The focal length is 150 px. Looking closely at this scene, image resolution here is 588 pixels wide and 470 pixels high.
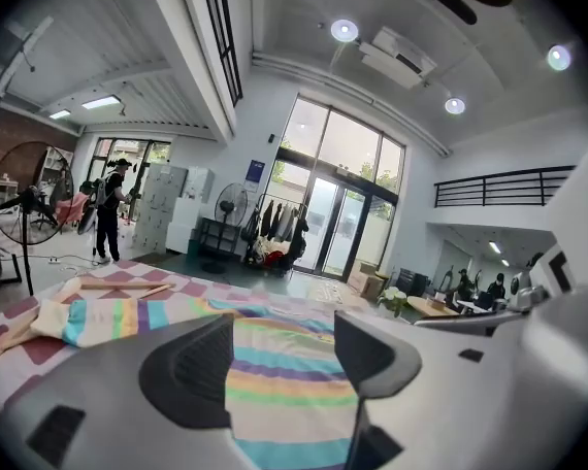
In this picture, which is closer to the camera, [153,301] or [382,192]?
[153,301]

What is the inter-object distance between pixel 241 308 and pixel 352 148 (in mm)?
4487

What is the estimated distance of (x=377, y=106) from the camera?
317.1 centimetres

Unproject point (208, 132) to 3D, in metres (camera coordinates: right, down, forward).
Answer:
(-1.782, -2.211, 2.700)

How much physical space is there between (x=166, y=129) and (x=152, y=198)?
173.0 centimetres

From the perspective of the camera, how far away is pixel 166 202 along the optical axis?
2.357 meters

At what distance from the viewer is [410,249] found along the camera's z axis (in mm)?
3918

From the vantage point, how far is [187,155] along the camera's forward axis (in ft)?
8.949

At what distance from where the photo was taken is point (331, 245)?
381.6cm

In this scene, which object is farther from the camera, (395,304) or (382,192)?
(382,192)

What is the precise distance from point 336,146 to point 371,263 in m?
3.241

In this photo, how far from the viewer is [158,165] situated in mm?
2261

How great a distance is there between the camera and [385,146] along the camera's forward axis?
3.921 meters

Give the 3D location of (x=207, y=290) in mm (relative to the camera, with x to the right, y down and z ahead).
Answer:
(-260, 168, 416)

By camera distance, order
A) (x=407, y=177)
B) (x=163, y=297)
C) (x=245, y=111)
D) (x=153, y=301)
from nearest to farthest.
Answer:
(x=153, y=301) < (x=163, y=297) < (x=245, y=111) < (x=407, y=177)

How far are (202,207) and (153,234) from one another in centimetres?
112.9

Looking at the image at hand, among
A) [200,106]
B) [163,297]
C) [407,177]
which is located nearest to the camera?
[163,297]

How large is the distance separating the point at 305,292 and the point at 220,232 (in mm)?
1752

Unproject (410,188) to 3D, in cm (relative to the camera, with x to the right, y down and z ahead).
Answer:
(329.4, -133.7, 378.5)

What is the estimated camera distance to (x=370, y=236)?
13.133 ft

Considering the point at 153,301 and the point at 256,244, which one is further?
the point at 256,244

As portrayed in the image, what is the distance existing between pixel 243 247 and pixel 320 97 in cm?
423.0

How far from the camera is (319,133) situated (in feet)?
11.499
